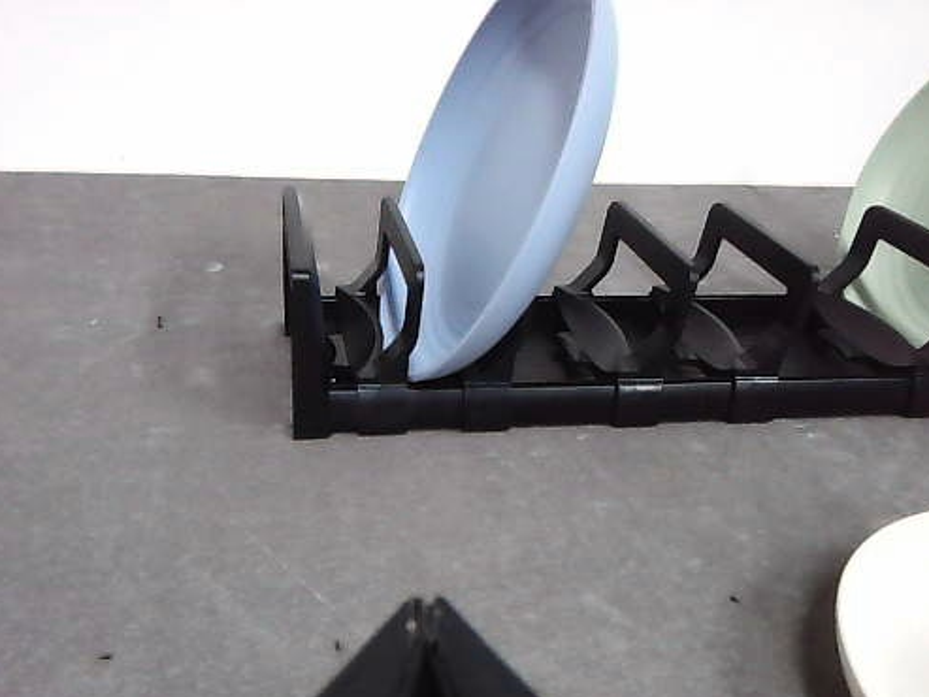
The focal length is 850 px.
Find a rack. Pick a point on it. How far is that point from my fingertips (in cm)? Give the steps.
Where the fingertips would meet: at (424, 626), depth: about 13.3 cm
Rack: at (677, 353), depth: about 43.2 cm
Ahead = object depth - fingertip depth = 43.2 - 13.3 = 29.9 cm
Right of the fingertips: about 12.7 cm
Down from the fingertips: about -7.8 cm
Distance = sqrt(ahead^2 + right^2 + down^2) = sqrt(29.9^2 + 12.7^2 + (-7.8)^2) = 33.4 cm
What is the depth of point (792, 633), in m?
0.30
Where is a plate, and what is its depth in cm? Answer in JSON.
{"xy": [505, 164], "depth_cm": 41.8}
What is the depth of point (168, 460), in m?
0.36
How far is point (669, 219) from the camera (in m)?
0.68
